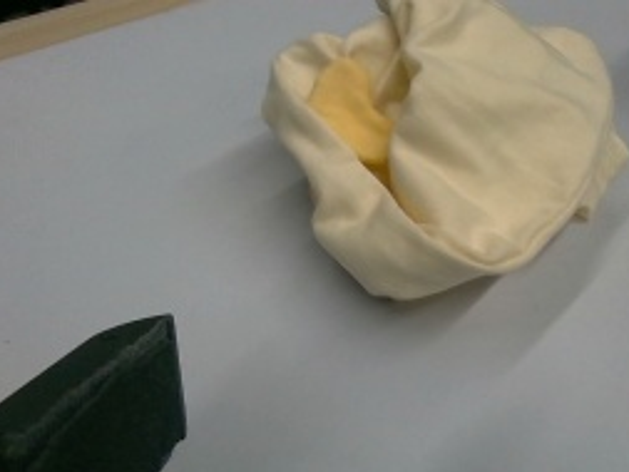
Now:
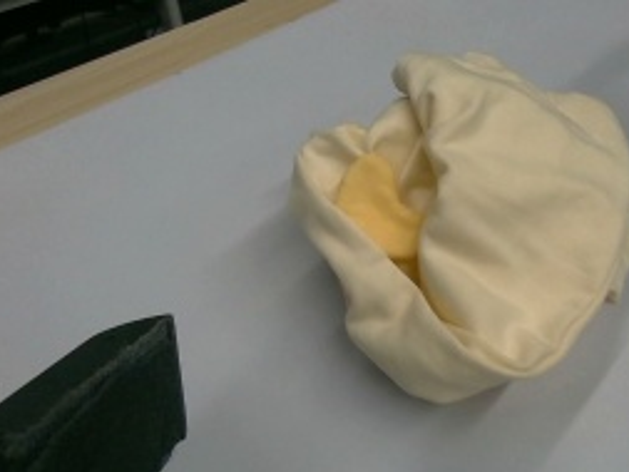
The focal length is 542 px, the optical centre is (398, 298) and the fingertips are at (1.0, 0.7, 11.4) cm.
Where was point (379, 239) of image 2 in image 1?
[350, 140]
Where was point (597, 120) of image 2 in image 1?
[580, 52]
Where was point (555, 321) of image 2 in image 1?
[524, 226]
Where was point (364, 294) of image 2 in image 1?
[331, 192]
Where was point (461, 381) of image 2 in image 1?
[424, 273]
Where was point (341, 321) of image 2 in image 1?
[309, 223]
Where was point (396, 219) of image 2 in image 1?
[369, 124]
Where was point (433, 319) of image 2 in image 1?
[399, 213]
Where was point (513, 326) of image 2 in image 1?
[480, 228]
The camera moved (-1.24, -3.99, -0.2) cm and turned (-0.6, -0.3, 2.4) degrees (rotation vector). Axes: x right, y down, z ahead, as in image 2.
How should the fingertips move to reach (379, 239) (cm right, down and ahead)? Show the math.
Same point in image 1: (350, 140)
Lens distortion: small
Without the rotation = (350, 140) rotated by (0.6, 0.3, -2.4) degrees = (346, 136)
Shift in y = 136 - 239 = -103 px
Pixels from centre = 136 - 298 = -162 px
Depth = (focal length × move down - pixels from centre × move ahead) / shift = (542 × (-3.99) - (-162) × (-0.2)) / (-103) = (-2162.58 - 32.4) / (-103) = -2194.98 / (-103) = 21.3 cm
Right of the camera = (x - centre x) × depth / focal length = (379 - 398) × 21.3 / 542 = -0.7 cm
Down from the camera = (y - centre y) × depth / focal length = (239 - 298) × 21.3 / 542 = -2.3 cm
From the fingertips = (right, down, depth) - fingertips = (-0.7, -2.3, 21.3) - (1.0, 0.7, 11.4) = (-1.7, -3.0, 9.9) cm
Would closing now pinch that exact spot? no
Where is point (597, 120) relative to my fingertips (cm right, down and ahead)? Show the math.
Same point in image 1: (580, 52)
Lens distortion: small
Without the rotation = (580, 52) rotated by (0.6, 0.3, -2.4) degrees = (573, 37)
Shift in y = 37 - 120 = -83 px
Pixels from centre = 37 - 298 = -261 px
Depth = (focal length × move down - pixels from centre × move ahead) / shift = (542 × (-3.99) - (-261) × (-0.2)) / (-83) = (-2162.58 - 52.2) / (-83) = -2214.78 / (-83) = 26.7 cm
Right of the camera = (x - centre x) × depth / focal length = (597 - 398) × 26.7 / 542 = 9.8 cm
Down from the camera = (y - centre y) × depth / focal length = (120 - 298) × 26.7 / 542 = -8.8 cm
From the fingertips = (right, down, depth) - fingertips = (9.8, -8.8, 26.7) - (1.0, 0.7, 11.4) = (8.8, -9.5, 15.3) cm
Would closing now pinch that exact spot? no
